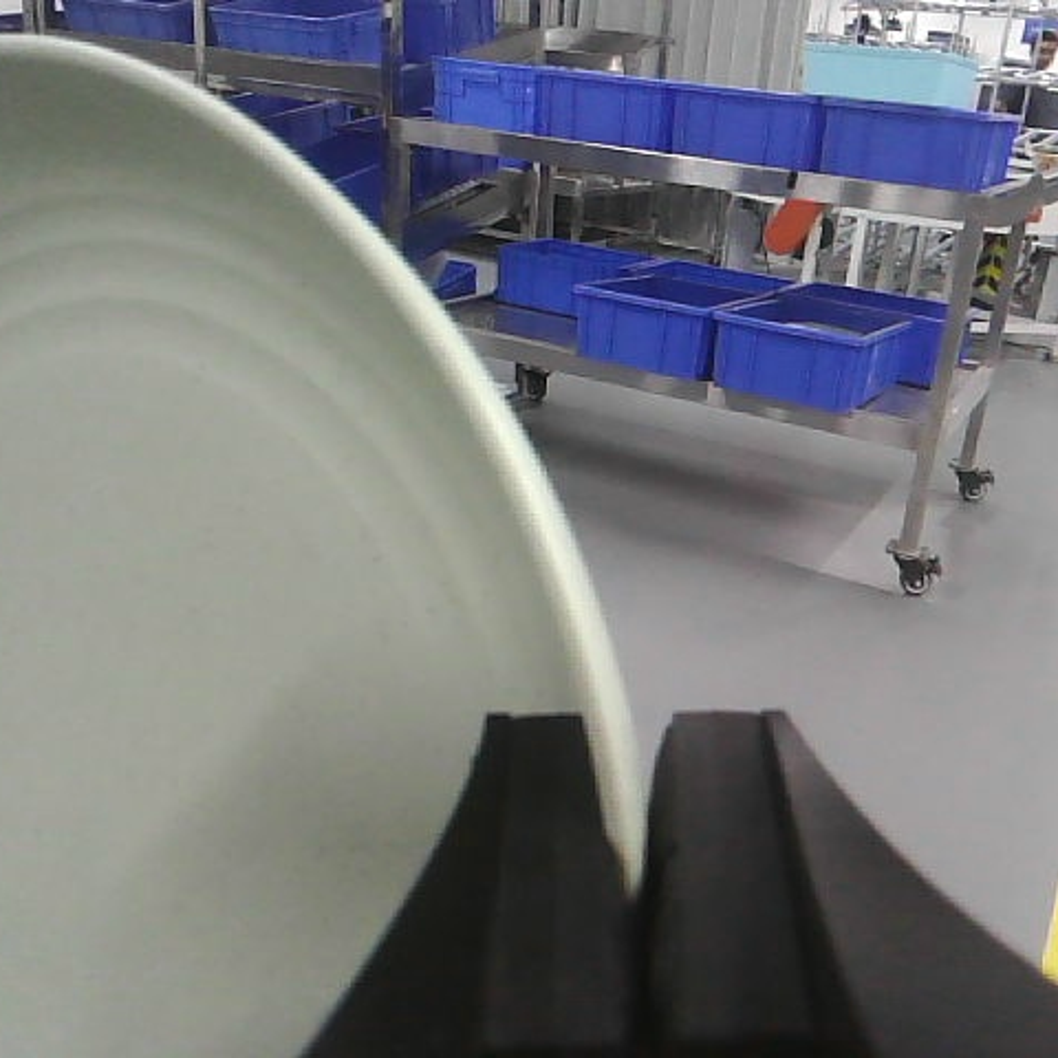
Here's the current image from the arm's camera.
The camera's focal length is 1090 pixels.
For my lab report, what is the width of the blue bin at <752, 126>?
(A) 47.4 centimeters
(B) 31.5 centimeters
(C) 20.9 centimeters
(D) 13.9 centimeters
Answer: D
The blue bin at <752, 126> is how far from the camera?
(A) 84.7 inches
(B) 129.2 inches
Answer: A
